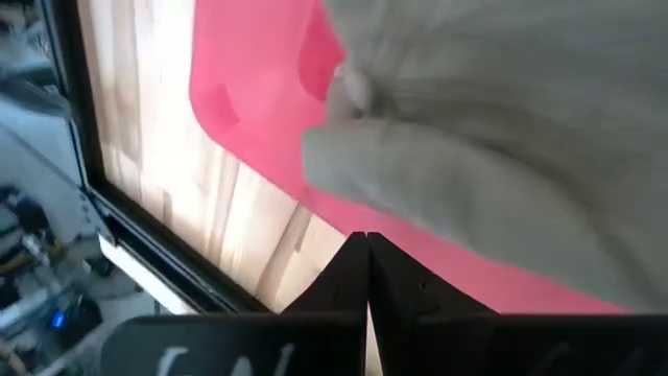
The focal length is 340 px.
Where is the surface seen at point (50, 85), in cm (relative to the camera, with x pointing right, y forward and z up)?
(-26.2, 30.6, 9.7)

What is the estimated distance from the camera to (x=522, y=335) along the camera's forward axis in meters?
0.03

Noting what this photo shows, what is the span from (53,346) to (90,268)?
116.3cm

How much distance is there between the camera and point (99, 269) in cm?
234.2

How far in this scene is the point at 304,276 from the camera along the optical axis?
28.1 cm

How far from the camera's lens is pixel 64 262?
250.7cm

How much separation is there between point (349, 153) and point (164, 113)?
8.12 inches

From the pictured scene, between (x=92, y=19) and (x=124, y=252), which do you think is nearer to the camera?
(x=92, y=19)

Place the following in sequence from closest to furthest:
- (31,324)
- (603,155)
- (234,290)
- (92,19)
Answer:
(603,155), (92,19), (234,290), (31,324)

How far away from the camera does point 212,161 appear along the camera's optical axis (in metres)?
0.28

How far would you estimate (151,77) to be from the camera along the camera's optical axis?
26.7 centimetres

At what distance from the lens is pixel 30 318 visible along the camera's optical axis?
274.7 cm

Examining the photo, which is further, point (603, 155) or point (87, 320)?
point (87, 320)

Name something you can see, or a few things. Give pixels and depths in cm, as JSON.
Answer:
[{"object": "red bin", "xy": [251, 94], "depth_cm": 22.3}, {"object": "tan hat", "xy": [491, 157], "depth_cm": 13.7}]

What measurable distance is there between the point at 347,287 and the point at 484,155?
96 millimetres

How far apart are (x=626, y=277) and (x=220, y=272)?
1.073 feet

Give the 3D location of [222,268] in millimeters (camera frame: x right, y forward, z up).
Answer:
(-118, 349, -81)

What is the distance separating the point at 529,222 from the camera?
0.14 meters
